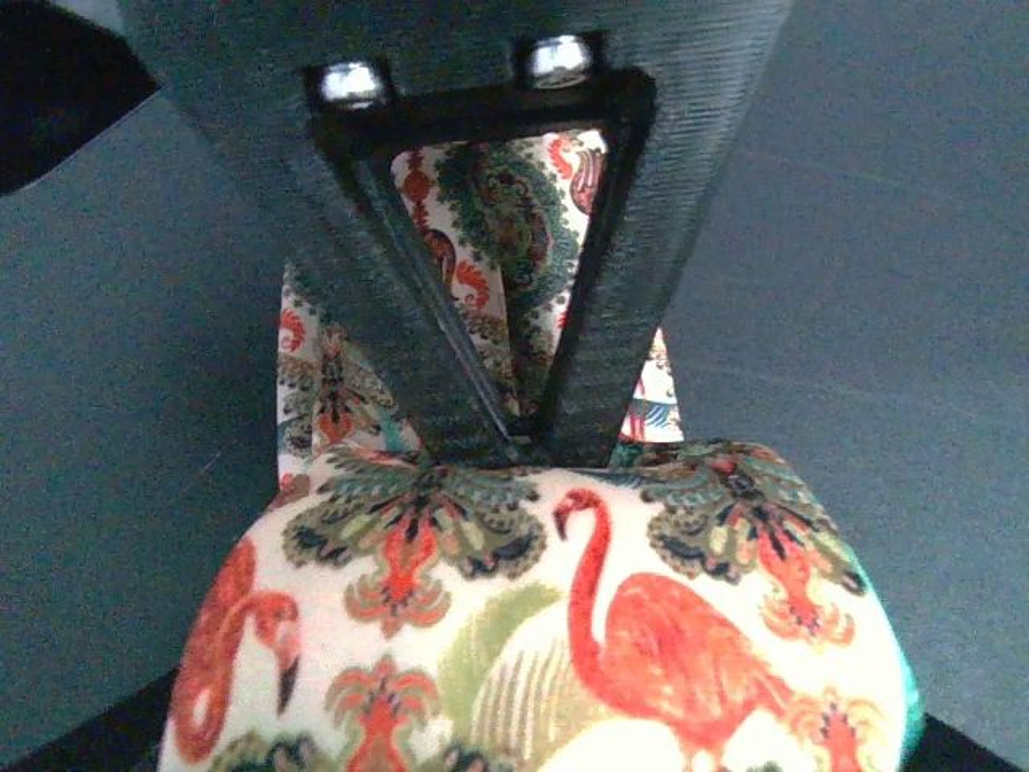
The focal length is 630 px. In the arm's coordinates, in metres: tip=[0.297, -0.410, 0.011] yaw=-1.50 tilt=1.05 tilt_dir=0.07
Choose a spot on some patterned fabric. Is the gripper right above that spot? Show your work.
Patterned fabric: at (666, 607)
Spot straight below the gripper: (519, 608)
Gap right in the image: about 0.012 m
Gap up in the image: about -0.012 m
Image right, in the arm's axes = (cos(yaw), sin(yaw)) = (cos(-1.50), sin(-1.50)) = (0.071, -0.997)
Image up, in the arm's axes = (-sin(yaw), cos(yaw)) = (0.997, 0.071)
Move = gap right * image right + gap up * image up = 0.012 * (0.071, -0.997) + (-0.012) * (0.997, 0.071) = (-0.011, -0.013) m
Target = tip + move = (0.297, -0.410) + (-0.011, -0.013) = (0.286, -0.423) m
Distance to move = sqrt((-0.011)^2 + (-0.013)^2) = 0.017 m
Lined up (within 0.02 m)? 0.017 < 0.02, so yes
